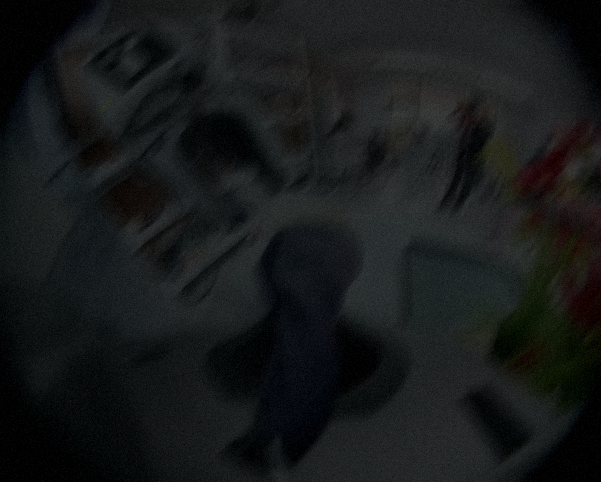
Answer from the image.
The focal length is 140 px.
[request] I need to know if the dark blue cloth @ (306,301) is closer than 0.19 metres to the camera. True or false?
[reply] True.
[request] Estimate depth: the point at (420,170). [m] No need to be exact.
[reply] 1.9
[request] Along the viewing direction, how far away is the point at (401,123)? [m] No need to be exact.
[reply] 2.9
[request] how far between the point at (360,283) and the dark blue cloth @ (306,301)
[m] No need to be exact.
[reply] 0.1
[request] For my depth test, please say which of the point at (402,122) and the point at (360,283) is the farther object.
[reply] point at (402,122)
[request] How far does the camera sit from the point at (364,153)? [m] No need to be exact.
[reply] 2.0
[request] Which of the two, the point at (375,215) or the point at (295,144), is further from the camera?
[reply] point at (295,144)
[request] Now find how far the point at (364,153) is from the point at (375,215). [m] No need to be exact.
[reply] 2.4
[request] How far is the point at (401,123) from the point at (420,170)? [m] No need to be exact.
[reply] 2.5
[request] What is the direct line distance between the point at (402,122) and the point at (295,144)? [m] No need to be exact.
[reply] 3.5
